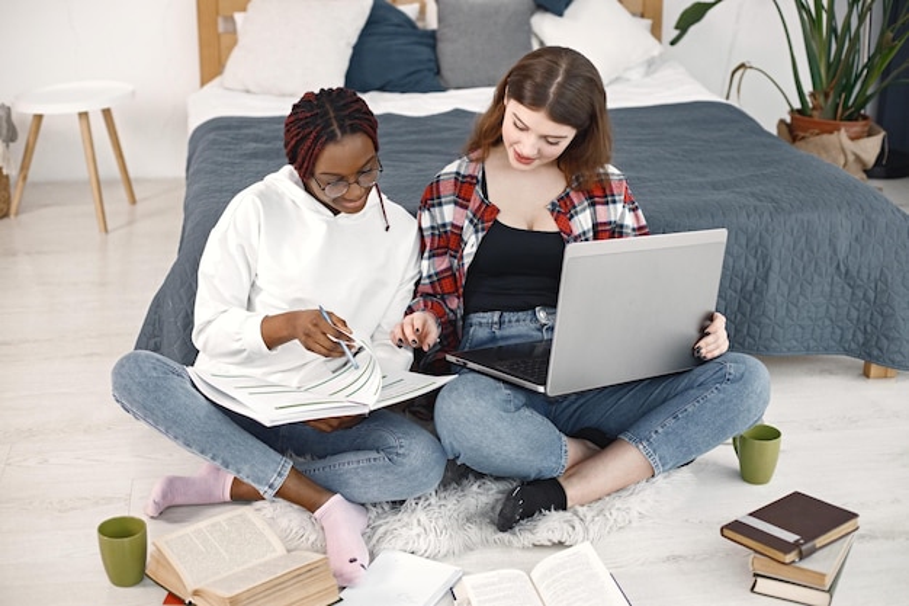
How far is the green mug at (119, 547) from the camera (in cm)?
193.0
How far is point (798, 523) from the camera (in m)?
1.986
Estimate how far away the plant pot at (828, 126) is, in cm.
409.4
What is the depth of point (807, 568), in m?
1.928
